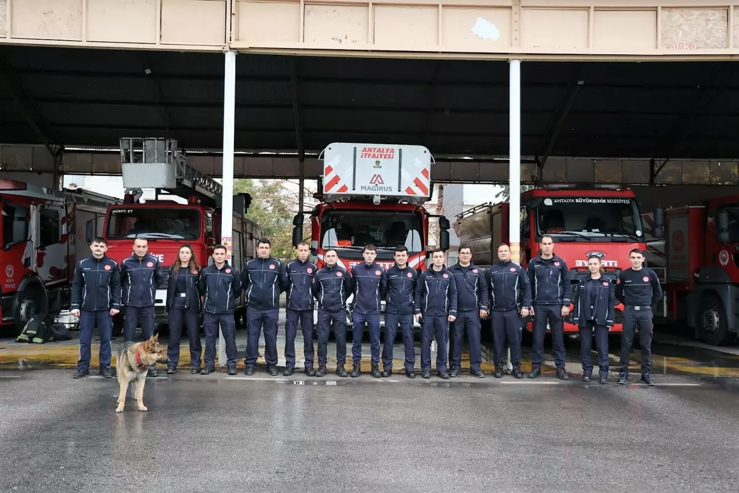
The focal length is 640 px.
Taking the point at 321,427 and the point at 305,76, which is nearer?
the point at 321,427

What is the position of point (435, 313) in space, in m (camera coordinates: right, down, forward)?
(0.85, 0.87, 8.31)

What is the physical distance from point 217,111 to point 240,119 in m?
0.69

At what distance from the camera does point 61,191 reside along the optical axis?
13.9 meters

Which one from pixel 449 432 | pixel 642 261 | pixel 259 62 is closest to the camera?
pixel 449 432

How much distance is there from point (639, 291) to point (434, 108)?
385 inches

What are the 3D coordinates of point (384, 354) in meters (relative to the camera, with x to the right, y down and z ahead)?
(0.20, 1.41, 8.41)

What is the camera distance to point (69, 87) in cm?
1576

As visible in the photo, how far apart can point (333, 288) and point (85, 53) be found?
9701 millimetres

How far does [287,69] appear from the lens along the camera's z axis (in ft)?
49.5

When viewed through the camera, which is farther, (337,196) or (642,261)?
(337,196)

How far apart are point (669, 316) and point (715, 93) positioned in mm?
5863

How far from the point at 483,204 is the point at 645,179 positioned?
8.46 meters

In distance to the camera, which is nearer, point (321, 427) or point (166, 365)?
point (321, 427)

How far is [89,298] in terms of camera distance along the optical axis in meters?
8.04

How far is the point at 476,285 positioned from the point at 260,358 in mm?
3528

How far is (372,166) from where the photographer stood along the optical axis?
34.4ft

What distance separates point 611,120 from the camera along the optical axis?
17266 millimetres

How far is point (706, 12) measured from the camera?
9.16 metres

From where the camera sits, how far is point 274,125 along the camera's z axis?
17.8 metres

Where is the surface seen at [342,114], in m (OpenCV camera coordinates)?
(-0.73, -3.52, 17.08)

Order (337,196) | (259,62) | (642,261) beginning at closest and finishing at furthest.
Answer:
(642,261) < (337,196) < (259,62)

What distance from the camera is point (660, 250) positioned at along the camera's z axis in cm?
1380
